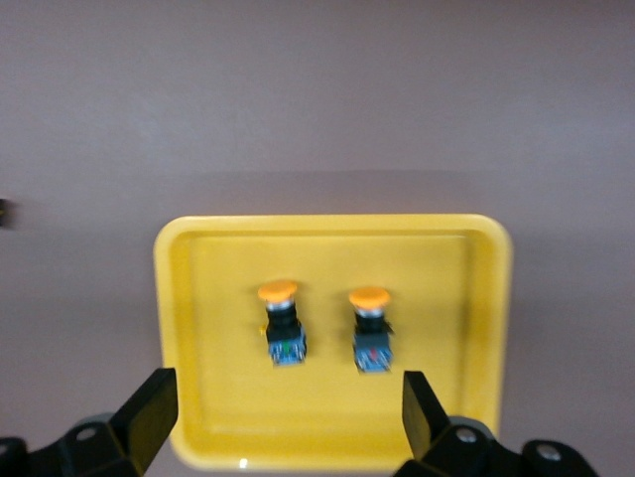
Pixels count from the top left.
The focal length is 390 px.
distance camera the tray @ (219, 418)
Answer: 16.3 inches.
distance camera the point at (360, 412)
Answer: 16.1 inches.
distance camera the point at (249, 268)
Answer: 15.2 inches.
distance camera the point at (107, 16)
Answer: 14.0 inches.
